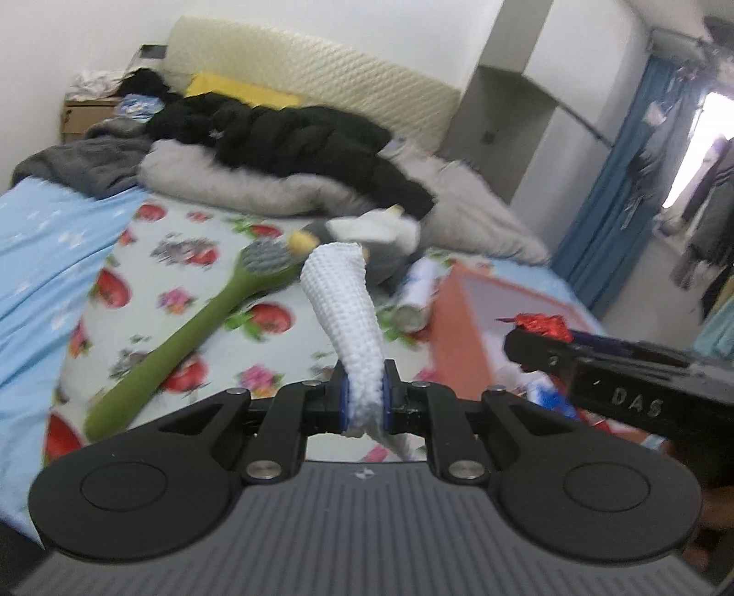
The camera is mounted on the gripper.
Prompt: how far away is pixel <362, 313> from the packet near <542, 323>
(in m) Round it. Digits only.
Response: 0.12

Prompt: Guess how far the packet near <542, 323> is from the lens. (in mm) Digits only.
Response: 194

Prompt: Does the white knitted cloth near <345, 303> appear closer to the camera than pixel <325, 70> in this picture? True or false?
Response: True.

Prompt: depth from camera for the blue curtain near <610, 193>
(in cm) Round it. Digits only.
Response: 201

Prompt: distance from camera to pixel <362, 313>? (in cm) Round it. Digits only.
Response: 16

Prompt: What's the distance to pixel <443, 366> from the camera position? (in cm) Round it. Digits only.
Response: 50

